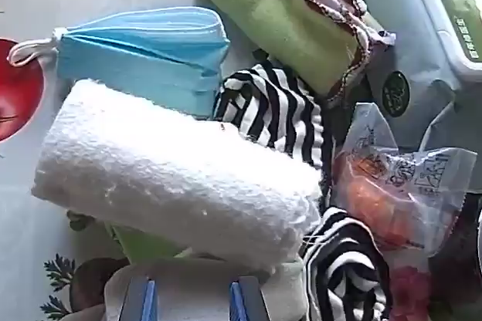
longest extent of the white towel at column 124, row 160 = 10.2cm
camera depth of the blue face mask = 22.7cm
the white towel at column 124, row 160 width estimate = 4.5cm
